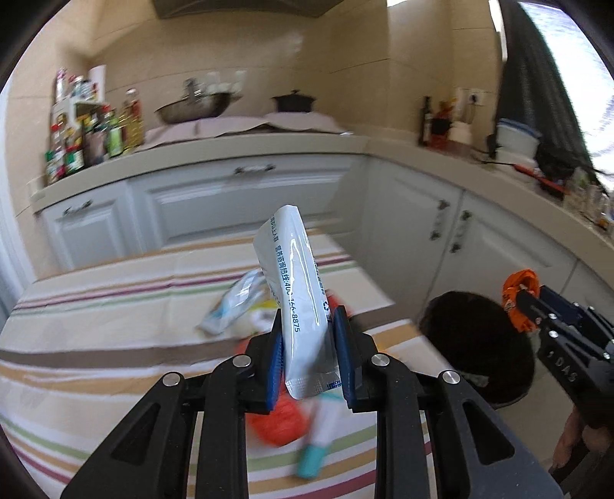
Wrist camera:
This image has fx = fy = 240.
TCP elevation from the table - 11.2 centimeters
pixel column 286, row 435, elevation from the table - 2.8 centimeters
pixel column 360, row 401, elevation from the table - 14.2 centimeters
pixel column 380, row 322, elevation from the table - 0.0 centimeters
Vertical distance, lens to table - 21.0 centimeters
